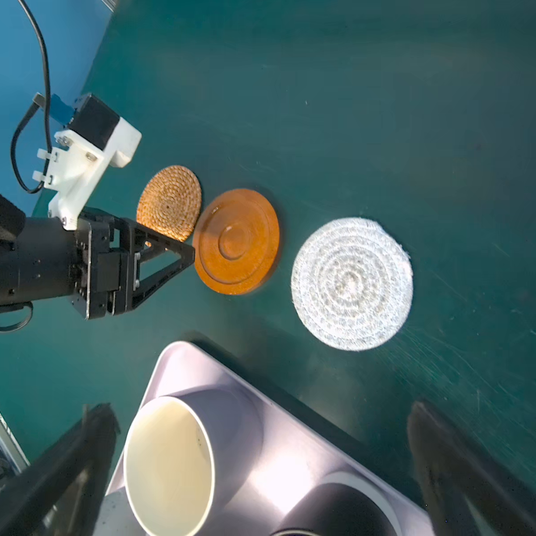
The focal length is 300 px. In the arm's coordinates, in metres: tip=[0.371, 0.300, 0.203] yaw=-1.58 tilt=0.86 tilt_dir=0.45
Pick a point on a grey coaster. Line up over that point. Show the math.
Grey coaster: at (352, 274)
Where the gripper would land: (352, 368)
Gap right in the image ≈ 0.007 m
Gap up in the image ≈ 0.074 m
Image right, in the arm's axes = (cos(yaw), sin(yaw)) = (cos(-1.58), sin(-1.58)) = (-0.009, -1.000)
Image up, in the arm's axes = (-sin(yaw), cos(yaw)) = (1.000, -0.009)
Move = gap right × image right + gap up × image up = 0.007 × (-0.009, -1.000) + 0.074 × (1.000, -0.009) = (0.074, -0.008) m
Goal = tip + move = (0.371, 0.300) + (0.074, -0.008) = (0.445, 0.292) m
Distance to move = √(0.074² + (-0.008)²) = 0.074 m
Lined up to begin with (within 0.02 m)? 0.074 ≥ 0.02, so no
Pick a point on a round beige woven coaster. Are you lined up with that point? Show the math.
Round beige woven coaster: at (170, 202)
Where the gripper would land: (352, 368)
Gap right in the image ≈ -0.209 m
Gap up in the image ≈ 0.183 m
Image right, in the arm's axes = (cos(yaw), sin(yaw)) = (cos(-1.58), sin(-1.58)) = (-0.009, -1.000)
Image up, in the arm's axes = (-sin(yaw), cos(yaw)) = (1.000, -0.009)
Move = gap right × image right + gap up × image up = -0.209 × (-0.009, -1.000) + 0.183 × (1.000, -0.009) = (0.185, 0.207) m
Goal = tip + move = (0.371, 0.300) + (0.185, 0.207) = (0.556, 0.507) m
Distance to move = √(0.185² + 0.207²) = 0.278 m
Lined up (within 0.02 m)? 0.278 ≥ 0.02, so no
